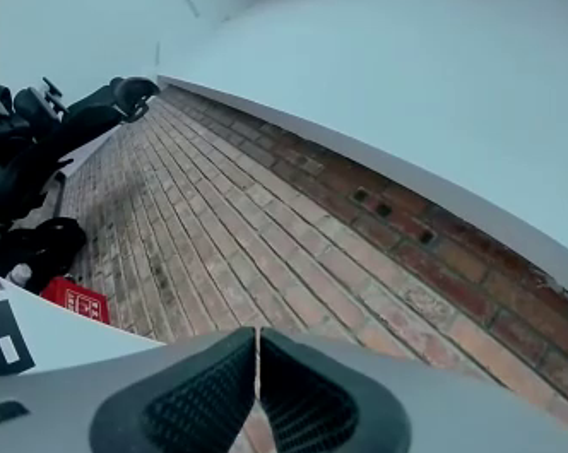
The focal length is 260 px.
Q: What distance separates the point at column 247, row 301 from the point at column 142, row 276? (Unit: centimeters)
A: Around 42.6 cm.
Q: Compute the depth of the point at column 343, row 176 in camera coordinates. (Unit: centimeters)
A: It's about 69.8 cm away.
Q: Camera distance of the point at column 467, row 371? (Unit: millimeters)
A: 382 mm or so.
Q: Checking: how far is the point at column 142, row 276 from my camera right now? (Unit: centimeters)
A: I'd say 79.3 cm.
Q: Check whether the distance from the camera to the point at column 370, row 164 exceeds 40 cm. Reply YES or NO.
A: YES.
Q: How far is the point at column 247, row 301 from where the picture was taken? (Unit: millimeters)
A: The point at column 247, row 301 sits about 612 mm away.
